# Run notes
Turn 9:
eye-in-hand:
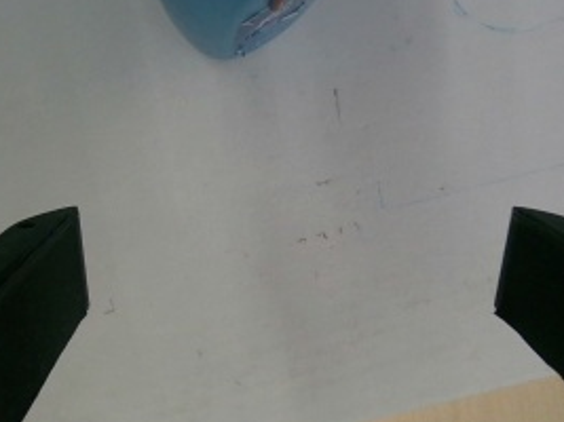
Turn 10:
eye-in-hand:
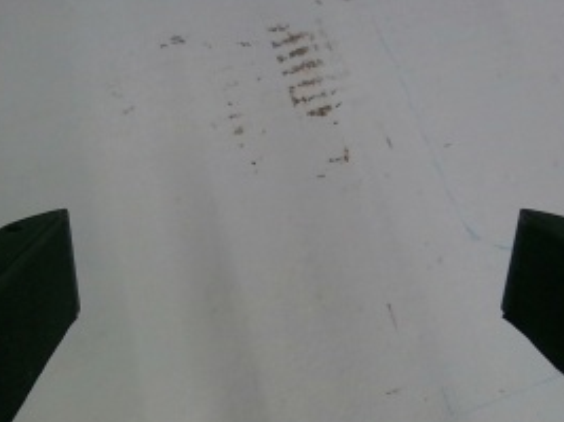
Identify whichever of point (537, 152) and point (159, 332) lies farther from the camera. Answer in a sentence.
Point (537, 152) is farther.
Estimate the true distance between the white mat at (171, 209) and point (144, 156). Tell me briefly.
Around 0.036 meters.
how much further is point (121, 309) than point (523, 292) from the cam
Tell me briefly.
Roughly 0.143 meters.
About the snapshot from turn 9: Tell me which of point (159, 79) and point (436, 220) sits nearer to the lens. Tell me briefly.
Looks like point (159, 79).
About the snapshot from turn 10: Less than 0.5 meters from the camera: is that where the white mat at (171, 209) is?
Yes.
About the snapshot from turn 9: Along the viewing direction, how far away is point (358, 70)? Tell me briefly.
Somewhere near 0.223 meters.
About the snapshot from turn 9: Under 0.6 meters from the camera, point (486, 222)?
Yes.
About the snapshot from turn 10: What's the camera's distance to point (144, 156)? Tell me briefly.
Maybe 0.264 meters.
